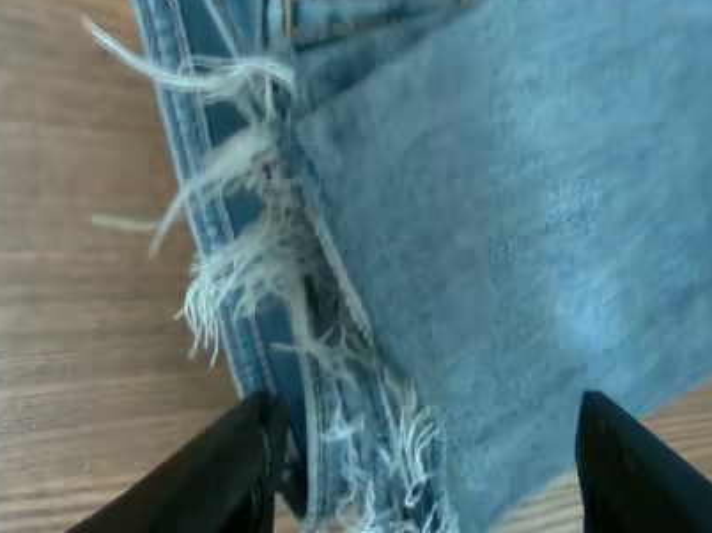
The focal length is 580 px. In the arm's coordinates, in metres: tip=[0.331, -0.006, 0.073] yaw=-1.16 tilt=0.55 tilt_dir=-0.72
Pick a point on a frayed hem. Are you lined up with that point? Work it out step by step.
Frayed hem: at (282, 277)
Spot straight below the gripper: (308, 290)
Offset right in the picture ≈ -0.007 m
Offset up in the picture ≈ 0.004 m
Picture right, in the arm's axes = (cos(yaw), sin(yaw)) = (cos(-1.16), sin(-1.16)) = (0.399, -0.917)
Picture up, in the arm's axes = (-sin(yaw), cos(yaw)) = (0.917, 0.399)
Move = offset right × picture right + offset up × picture up = -0.007 × (0.399, -0.917) + 0.004 × (0.917, 0.399) = (0.001, 0.008) m
New position = tip + move = (0.331, -0.006) + (0.001, 0.008) = (0.332, 0.002) m
Distance to move = √(0.001² + 0.008²) = 0.008 m
Lined up (within 0.02 m)? 0.008 < 0.02, so yes
